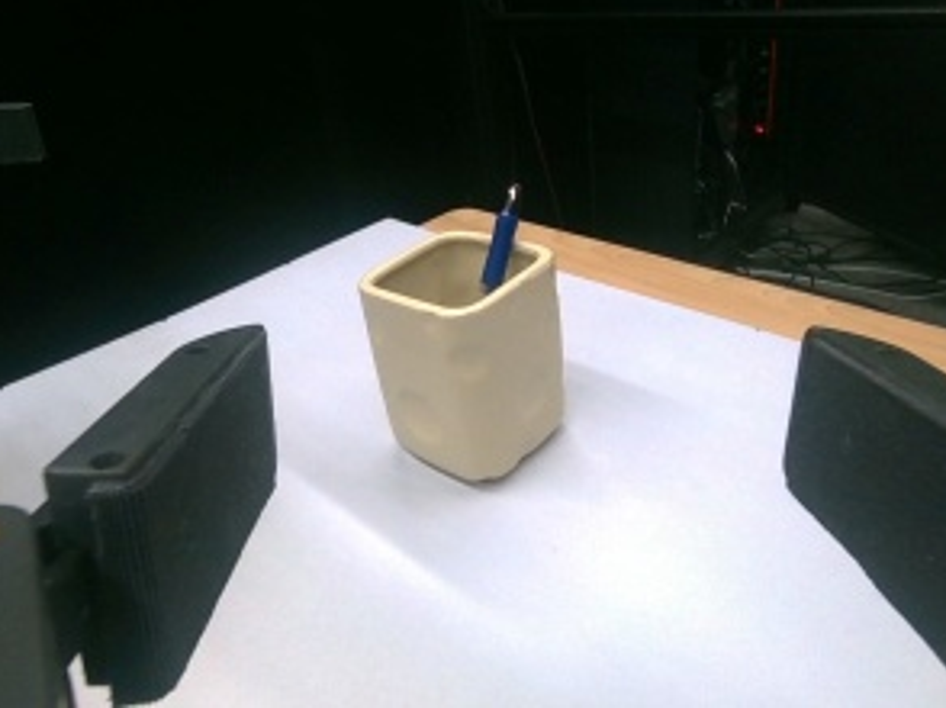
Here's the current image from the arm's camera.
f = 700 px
The span of the cup from edge to edge is 3.7 inches.
The actual length of the cup is close to 5.3 inches.
From where the picture was taken, the cup is about 12.6 inches away.
The z-distance from the camera to the blue pen is 14.5 inches.
